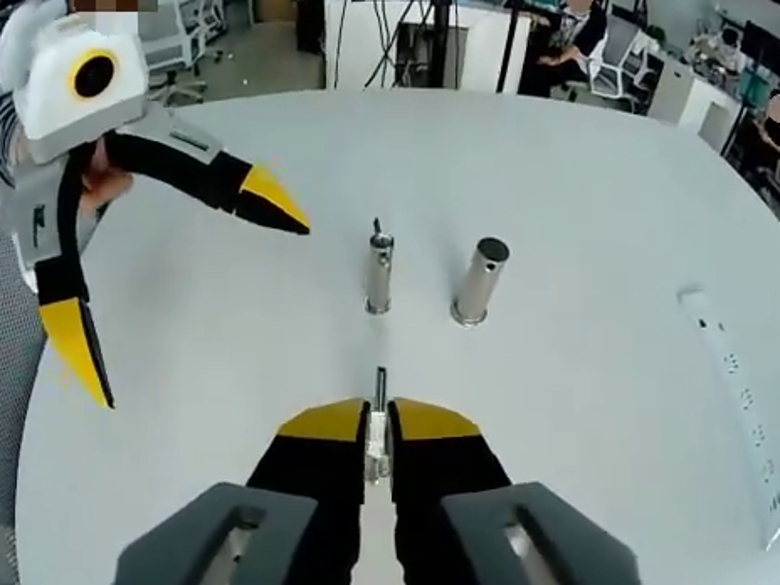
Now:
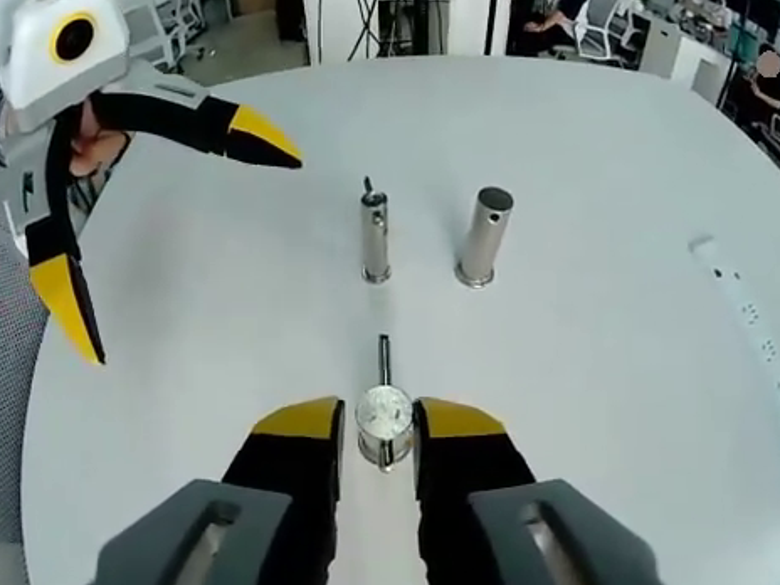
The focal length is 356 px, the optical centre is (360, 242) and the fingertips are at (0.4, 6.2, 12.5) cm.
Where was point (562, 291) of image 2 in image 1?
[551, 334]
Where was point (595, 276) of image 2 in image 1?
[585, 322]
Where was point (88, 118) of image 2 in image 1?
[100, 153]
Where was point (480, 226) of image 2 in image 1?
[477, 272]
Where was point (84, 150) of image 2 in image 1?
[94, 187]
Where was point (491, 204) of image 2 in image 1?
[489, 254]
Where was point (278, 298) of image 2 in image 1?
[284, 322]
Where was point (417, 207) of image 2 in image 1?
[419, 244]
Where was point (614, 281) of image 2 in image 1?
[602, 327]
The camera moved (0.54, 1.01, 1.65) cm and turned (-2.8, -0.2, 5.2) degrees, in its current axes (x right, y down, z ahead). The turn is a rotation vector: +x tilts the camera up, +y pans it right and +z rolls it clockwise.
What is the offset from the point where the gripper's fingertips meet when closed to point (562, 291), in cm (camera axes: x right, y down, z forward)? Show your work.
Match in image 1: (551, 334)
Lens distortion: too large to triangulate
Depth by eye ≈ 20.6 cm
Right of the camera ≈ 13.3 cm
Down from the camera ≈ 3.2 cm
From the fingertips = (right, down, depth) - fingertips = (13.3, 3.2, 20.6) - (0.4, 6.2, 12.5) = (12.9, -3.0, 8.1) cm
If I closed now, would that point be between the fingertips? no
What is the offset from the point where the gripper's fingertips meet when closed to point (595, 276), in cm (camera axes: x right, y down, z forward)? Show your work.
Match in image 1: (585, 322)
Lens distortion: too large to triangulate
Depth by eye ≈ 21.1 cm
Right of the camera ≈ 16.6 cm
Down from the camera ≈ 2.4 cm
From the fingertips = (right, down, depth) - fingertips = (16.6, 2.4, 21.1) - (0.4, 6.2, 12.5) = (16.2, -3.8, 8.6) cm
If I closed now, would that point be between the fingertips? no
